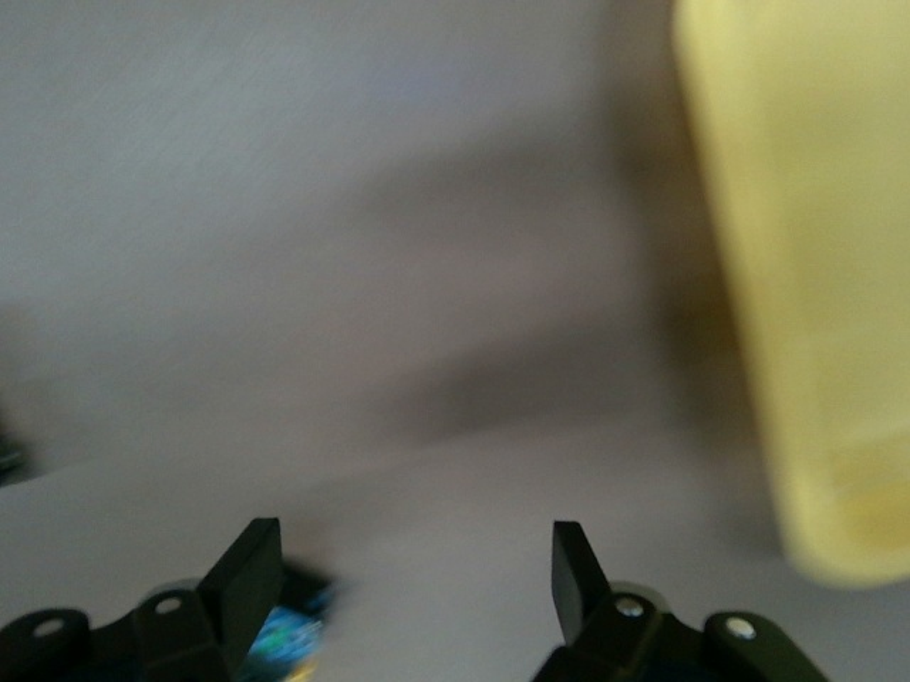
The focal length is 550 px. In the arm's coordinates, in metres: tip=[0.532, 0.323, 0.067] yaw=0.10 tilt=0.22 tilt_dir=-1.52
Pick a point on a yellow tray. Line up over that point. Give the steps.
Yellow tray: at (798, 84)
Going straight down, the gripper lands at: (433, 424)
Gap right in the picture: about 0.128 m
Gap up in the picture: about 0.131 m
Picture right, in the arm's axes = (cos(yaw), sin(yaw)) = (cos(0.10), sin(0.10)) = (0.995, 0.100)
Picture up, in the arm's axes = (-sin(yaw), cos(yaw)) = (-0.100, 0.995)
Move = gap right * picture right + gap up * picture up = 0.128 * (0.995, 0.100) + 0.131 * (-0.100, 0.995) = (0.114, 0.143) m
New position = tip + move = (0.532, 0.323) + (0.114, 0.143) = (0.646, 0.466) m
Distance to move = sqrt(0.114^2 + 0.143^2) = 0.183 m
Lined up already (within 0.02 m)? 0.183 >= 0.02, so no
